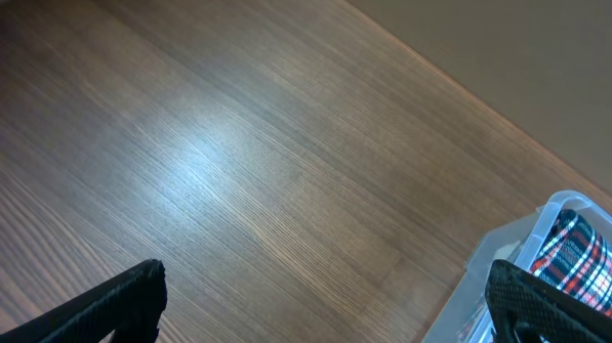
Prompt: Operator question: is the plaid cloth at (x=579, y=264) to the gripper's left in this view?
[A] No
[B] Yes
Response: A

Prompt: How far left/right must the TCP travel to sit in line with the container at (x=495, y=249)?
[A] right by 21 cm
[B] left by 21 cm
Response: A

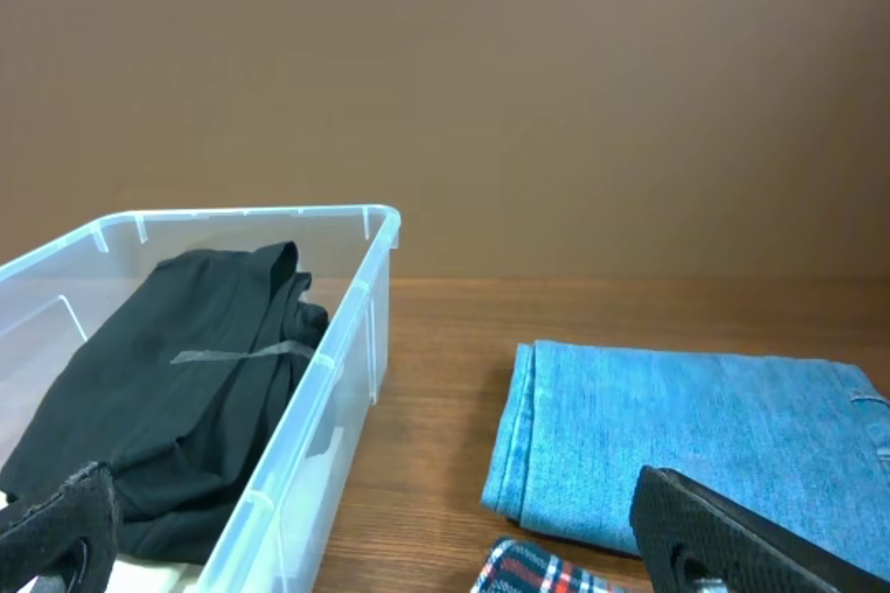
Prompt: Operator question: is the plaid cloth at (x=523, y=569) to the gripper's left in this view?
[A] Yes
[B] No
Response: B

Prompt: How far left/right must the TCP travel to sit in line with the denim at (x=777, y=427)?
[A] right by 22 cm
[B] left by 22 cm
Response: A

